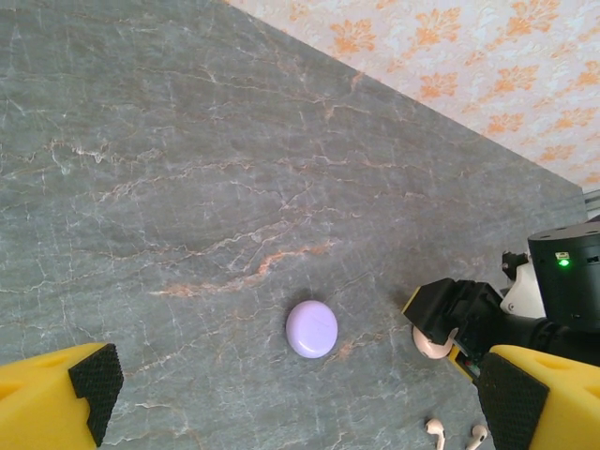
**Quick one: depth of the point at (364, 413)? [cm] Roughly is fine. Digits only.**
35

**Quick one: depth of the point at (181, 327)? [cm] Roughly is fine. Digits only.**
29

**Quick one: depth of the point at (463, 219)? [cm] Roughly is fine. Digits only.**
50

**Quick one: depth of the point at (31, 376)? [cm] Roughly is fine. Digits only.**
7

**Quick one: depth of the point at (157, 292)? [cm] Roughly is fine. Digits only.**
28

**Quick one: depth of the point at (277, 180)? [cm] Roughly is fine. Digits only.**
37

